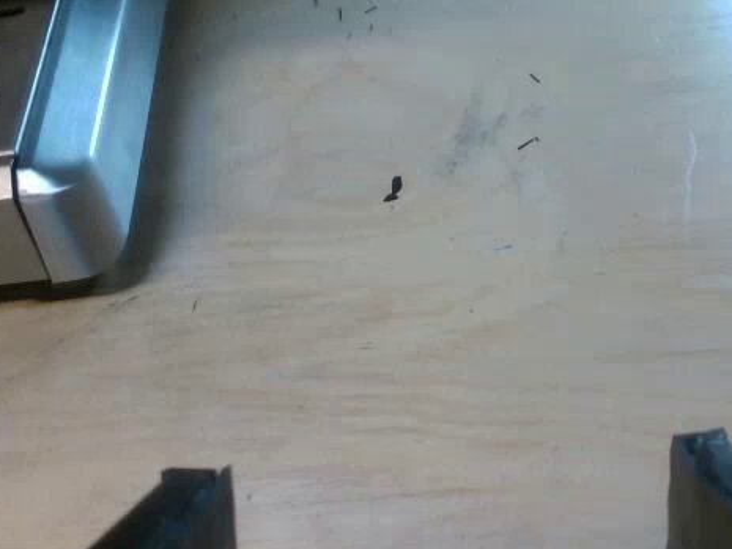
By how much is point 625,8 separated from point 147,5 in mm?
201

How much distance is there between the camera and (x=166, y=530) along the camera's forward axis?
100 mm

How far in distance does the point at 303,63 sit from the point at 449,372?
175 millimetres

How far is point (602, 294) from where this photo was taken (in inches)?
12.94

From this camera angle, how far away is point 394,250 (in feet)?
1.169

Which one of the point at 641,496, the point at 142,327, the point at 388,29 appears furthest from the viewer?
the point at 388,29

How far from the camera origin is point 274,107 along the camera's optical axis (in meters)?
0.415

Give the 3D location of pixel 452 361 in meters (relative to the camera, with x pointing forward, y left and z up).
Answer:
(0.323, -0.029, -0.029)

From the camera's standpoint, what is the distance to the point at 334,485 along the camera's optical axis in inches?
11.92

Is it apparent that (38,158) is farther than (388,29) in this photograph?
No

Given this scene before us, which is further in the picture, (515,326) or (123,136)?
(123,136)

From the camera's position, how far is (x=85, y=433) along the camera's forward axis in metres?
0.331

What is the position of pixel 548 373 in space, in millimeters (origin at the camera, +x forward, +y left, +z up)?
(314, -60, -33)

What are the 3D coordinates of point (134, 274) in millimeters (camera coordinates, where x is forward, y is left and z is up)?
(371, 87, 0)

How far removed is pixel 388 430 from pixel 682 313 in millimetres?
107

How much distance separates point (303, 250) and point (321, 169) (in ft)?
0.137

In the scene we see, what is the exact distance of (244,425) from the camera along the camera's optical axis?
322 mm

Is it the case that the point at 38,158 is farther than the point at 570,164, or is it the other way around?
the point at 570,164

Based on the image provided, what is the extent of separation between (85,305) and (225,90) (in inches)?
4.66

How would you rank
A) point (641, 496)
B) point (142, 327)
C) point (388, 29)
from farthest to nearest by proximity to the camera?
point (388, 29) → point (142, 327) → point (641, 496)

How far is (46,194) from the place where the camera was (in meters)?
0.332

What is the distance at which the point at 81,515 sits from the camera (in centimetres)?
31.2

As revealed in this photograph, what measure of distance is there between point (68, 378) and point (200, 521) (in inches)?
10.02
